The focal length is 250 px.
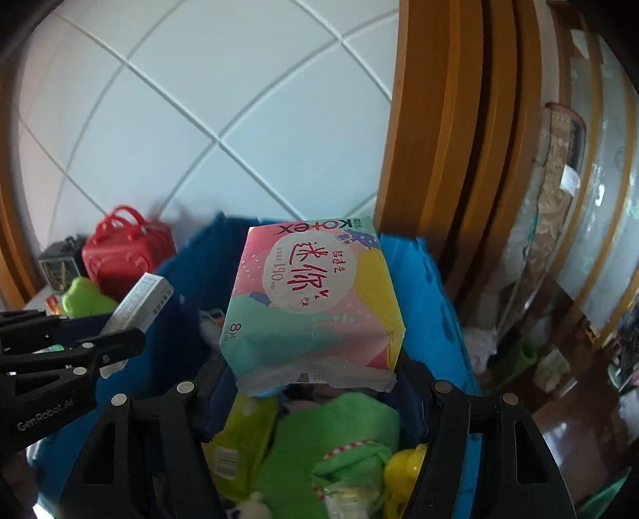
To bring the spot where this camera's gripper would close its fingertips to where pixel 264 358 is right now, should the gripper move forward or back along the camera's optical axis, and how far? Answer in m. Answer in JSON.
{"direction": "back", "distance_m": 0.037}

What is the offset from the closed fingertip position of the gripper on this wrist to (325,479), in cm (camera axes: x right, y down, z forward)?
(1.0, 17.2, 5.4)

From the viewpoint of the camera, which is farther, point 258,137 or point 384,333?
point 258,137

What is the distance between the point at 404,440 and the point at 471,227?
60.2 cm

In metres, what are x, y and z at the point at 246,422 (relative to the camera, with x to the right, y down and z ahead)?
(-0.077, 0.168, 0.232)

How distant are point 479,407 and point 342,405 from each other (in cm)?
22.7

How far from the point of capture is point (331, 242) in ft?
0.381

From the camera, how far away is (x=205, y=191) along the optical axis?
1.980 feet

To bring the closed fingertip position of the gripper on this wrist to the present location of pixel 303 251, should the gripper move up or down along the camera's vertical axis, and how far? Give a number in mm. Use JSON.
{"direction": "up", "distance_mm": 46}

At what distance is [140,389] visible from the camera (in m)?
0.223

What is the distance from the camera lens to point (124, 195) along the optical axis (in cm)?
55.4

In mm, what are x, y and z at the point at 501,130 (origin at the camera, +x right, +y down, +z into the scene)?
(491, -375, 427)

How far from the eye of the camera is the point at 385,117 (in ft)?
1.780

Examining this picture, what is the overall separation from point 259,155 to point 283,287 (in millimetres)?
579

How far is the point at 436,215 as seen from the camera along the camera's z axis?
0.565 m

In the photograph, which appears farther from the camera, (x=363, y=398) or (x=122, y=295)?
(x=122, y=295)

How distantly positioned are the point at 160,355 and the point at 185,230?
0.492 m

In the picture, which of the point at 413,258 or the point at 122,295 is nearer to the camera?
the point at 413,258

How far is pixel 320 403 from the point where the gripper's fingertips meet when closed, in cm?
19.2

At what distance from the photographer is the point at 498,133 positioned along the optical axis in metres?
0.433

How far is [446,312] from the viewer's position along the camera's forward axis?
26.9 centimetres

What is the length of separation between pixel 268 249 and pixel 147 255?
21.51 inches

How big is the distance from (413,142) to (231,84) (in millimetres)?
466

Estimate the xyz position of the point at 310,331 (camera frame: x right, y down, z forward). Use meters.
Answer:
(-0.002, 0.021, 0.085)

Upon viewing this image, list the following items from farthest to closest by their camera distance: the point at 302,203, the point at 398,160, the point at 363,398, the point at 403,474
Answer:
the point at 302,203 → the point at 398,160 → the point at 363,398 → the point at 403,474

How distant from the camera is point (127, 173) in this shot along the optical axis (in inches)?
20.48

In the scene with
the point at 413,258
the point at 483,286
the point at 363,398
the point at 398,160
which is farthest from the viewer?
the point at 483,286
